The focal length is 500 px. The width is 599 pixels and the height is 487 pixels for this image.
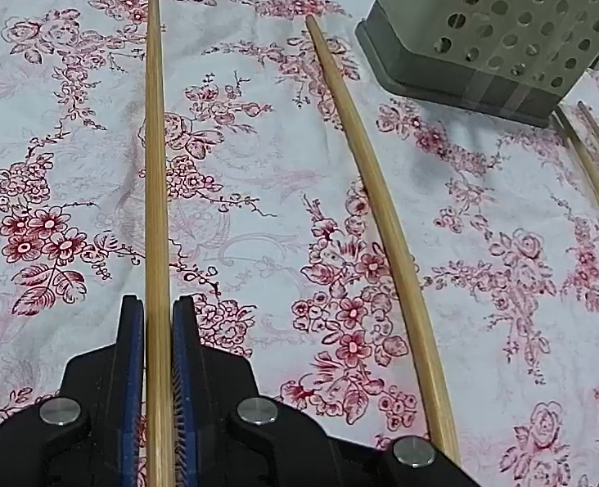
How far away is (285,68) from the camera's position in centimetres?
21.7

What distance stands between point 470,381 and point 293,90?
136mm

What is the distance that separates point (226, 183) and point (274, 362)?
0.207 feet

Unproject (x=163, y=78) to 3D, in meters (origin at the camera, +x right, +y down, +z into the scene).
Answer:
(-0.052, -0.065, 0.186)

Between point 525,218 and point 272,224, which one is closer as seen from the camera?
point 272,224

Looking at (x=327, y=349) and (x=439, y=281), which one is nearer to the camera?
(x=327, y=349)

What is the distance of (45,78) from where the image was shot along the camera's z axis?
0.16m

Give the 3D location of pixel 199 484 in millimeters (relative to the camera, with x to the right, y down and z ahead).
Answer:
(-13, 36, 68)

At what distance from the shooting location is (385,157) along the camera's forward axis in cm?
20.7

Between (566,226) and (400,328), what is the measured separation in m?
0.13

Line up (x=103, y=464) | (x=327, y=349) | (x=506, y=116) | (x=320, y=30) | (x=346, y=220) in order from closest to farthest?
(x=103, y=464), (x=327, y=349), (x=346, y=220), (x=320, y=30), (x=506, y=116)

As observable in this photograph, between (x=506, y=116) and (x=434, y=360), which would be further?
(x=506, y=116)

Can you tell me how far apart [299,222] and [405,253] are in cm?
4.0

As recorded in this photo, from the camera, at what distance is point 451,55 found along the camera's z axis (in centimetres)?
22.7

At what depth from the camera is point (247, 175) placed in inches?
6.81

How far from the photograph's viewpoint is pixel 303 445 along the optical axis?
0.07 metres

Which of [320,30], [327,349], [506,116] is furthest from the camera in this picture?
[506,116]

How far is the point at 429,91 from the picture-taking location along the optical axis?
0.24 metres

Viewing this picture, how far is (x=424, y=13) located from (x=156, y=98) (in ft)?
0.41

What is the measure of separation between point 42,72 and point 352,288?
0.452 feet

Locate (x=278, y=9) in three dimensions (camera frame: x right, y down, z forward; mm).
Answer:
(-6, -122, 247)

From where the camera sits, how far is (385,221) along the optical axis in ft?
0.60

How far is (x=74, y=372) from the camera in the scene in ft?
0.29
